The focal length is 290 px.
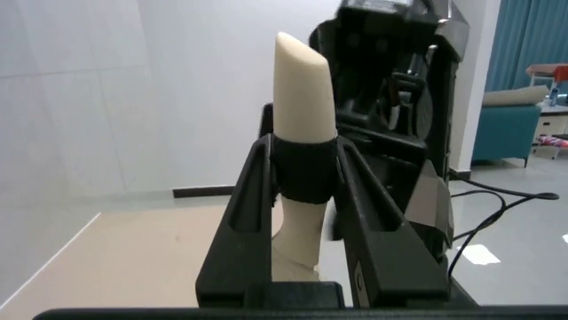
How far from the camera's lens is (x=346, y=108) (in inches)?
8.47

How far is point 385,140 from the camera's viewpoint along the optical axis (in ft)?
0.668

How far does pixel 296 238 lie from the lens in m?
0.124
